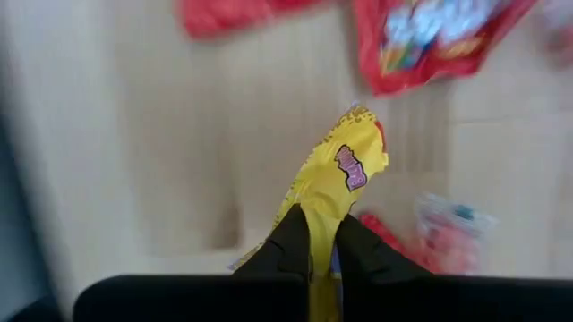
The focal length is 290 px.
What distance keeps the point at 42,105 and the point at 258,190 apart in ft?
0.325

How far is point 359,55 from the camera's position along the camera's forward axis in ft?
0.348

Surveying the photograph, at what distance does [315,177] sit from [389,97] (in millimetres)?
50

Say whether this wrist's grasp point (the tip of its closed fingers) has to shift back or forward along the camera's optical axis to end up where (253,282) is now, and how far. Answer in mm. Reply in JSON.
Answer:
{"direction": "back", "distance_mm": 75}

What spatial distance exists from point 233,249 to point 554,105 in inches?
5.92

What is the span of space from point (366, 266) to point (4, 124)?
0.158 m

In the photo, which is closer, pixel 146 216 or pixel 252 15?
pixel 252 15

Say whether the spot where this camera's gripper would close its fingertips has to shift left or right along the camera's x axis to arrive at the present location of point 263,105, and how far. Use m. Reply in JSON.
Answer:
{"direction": "left", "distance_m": 0.020}

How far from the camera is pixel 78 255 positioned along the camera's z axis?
0.452ft

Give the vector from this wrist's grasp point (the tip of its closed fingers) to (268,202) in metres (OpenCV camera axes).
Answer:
(-0.019, -0.001, 0.020)

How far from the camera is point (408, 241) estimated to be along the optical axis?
0.426 feet

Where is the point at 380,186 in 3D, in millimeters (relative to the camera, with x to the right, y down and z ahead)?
(41, 10, 127)

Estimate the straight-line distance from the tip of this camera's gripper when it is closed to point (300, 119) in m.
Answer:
0.039

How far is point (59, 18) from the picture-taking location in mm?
115

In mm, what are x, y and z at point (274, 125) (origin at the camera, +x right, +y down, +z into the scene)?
(-5, -16, 122)

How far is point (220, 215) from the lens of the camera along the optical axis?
131 millimetres

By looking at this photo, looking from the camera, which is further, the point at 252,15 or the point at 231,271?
the point at 231,271

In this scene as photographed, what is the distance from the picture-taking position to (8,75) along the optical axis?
0.120 metres

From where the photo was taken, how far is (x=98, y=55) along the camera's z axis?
11.8 cm

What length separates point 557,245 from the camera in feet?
0.429

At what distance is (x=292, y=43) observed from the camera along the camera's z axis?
0.377 ft

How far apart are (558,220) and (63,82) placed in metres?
0.223

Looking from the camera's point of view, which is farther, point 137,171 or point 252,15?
point 137,171

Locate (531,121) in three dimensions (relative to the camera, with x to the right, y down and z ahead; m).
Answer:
(0.102, -0.017, 0.119)

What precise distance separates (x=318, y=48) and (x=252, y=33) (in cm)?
2.7
